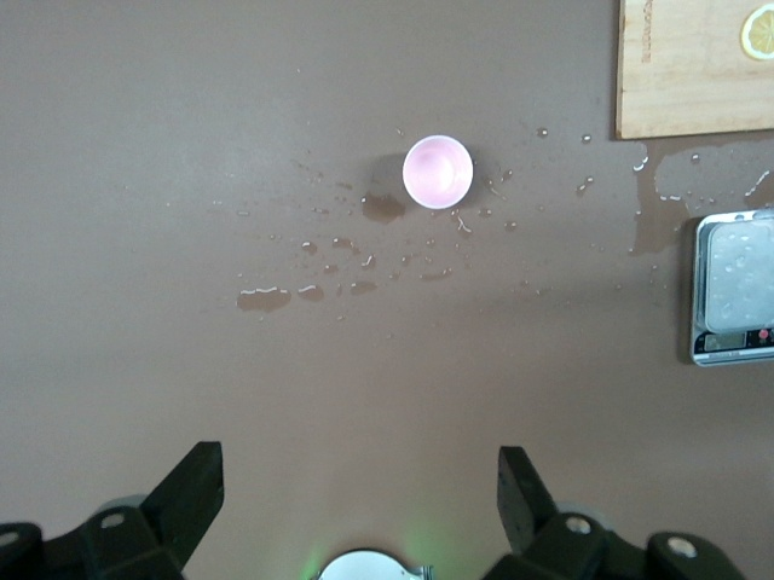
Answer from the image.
Before I do anything, I need to know how wide the pink cup near [437, 166] is.
A. 2.0 cm
B. 4.2 cm
C. 1.0 cm
D. 8.6 cm
Answer: D.
How far is it from the pink cup near [437, 166] over to the cutting board near [689, 81]?
A. 86.3 cm
B. 52.2 cm
C. 31.6 cm
D. 142.5 cm
Answer: C.
Camera-to-pink cup near [437, 166] range?
A. 57.5 cm
B. 114.4 cm
Answer: A.
